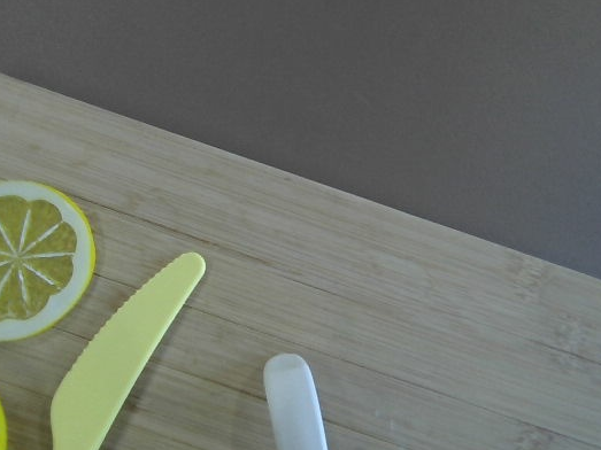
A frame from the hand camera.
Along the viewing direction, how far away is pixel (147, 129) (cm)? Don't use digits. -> Twenty-one centimetres.
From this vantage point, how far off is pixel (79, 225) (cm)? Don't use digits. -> Nineteen centimetres.
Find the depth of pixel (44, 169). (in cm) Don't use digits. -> Twenty centimetres.
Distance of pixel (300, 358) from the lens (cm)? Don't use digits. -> Nineteen centimetres.
